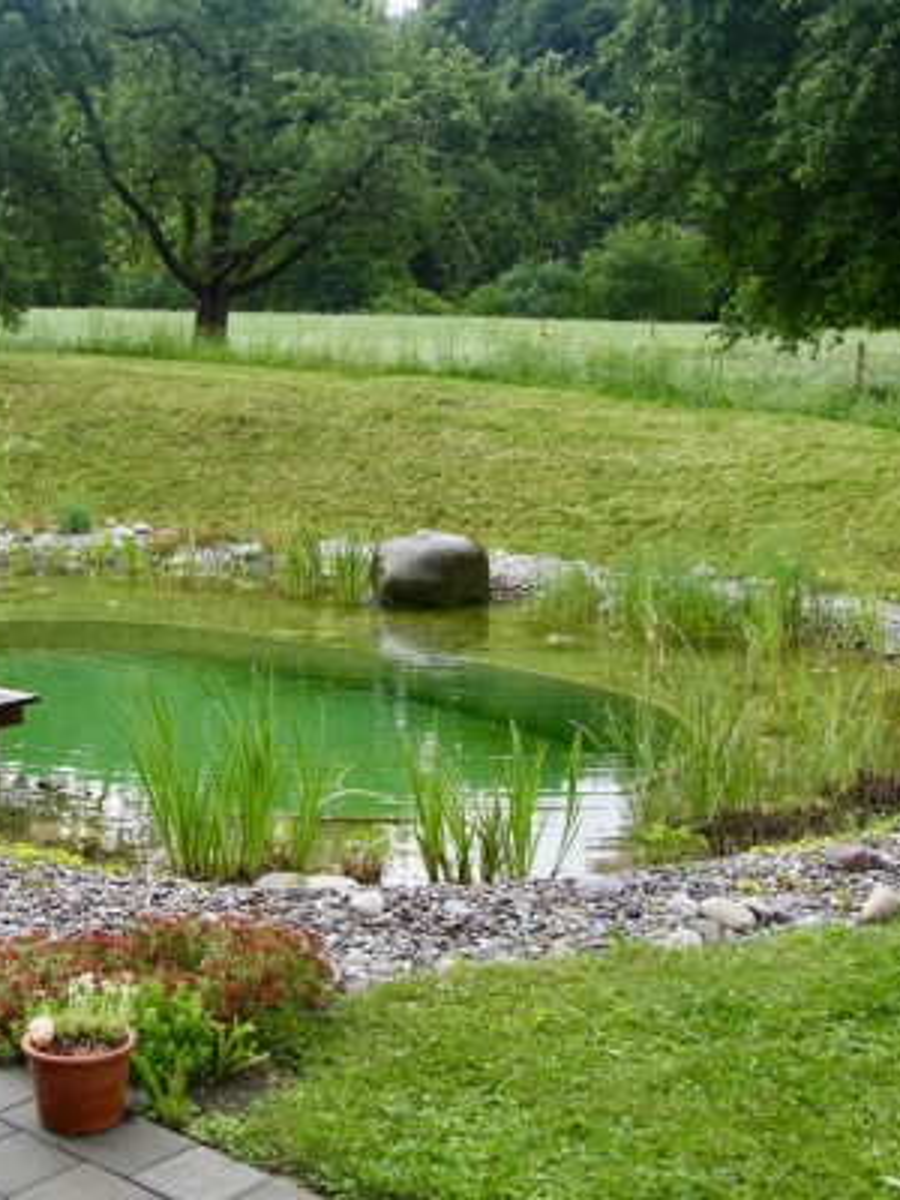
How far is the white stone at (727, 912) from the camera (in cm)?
470.3
